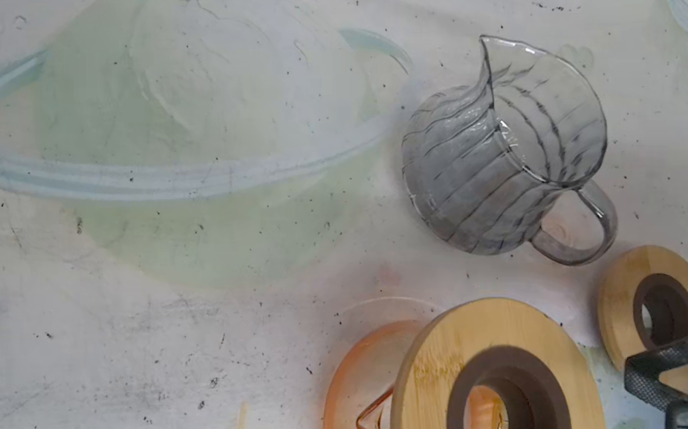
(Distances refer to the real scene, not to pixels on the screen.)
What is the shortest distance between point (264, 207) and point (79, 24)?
0.143 metres

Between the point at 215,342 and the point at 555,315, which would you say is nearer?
the point at 215,342

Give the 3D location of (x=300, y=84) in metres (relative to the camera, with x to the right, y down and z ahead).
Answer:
(-0.027, -0.080, 0.334)

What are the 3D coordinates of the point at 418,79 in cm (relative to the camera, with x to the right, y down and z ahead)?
(5.6, -9.3, 36.2)

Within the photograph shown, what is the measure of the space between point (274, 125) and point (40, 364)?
0.560ft

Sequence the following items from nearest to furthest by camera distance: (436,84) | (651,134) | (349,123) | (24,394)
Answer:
(24,394) → (349,123) → (436,84) → (651,134)

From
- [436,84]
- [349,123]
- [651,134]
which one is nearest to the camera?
[349,123]

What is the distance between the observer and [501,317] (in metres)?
0.216

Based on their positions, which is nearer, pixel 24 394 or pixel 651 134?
pixel 24 394

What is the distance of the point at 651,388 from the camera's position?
21.3cm

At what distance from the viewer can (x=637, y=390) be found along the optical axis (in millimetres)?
218

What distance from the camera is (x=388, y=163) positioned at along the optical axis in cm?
33.7

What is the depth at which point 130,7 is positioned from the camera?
0.316 metres

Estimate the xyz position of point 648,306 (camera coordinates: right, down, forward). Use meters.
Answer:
(0.233, 0.066, 0.361)

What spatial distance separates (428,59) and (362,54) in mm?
51

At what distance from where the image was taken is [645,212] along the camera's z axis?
0.390 metres

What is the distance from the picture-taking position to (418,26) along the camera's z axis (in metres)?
0.375

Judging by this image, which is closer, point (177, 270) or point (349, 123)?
point (177, 270)

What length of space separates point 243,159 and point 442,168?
0.120 meters

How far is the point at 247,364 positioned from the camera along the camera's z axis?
27.9 centimetres

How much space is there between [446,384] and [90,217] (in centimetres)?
20.1

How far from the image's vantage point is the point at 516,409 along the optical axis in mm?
222
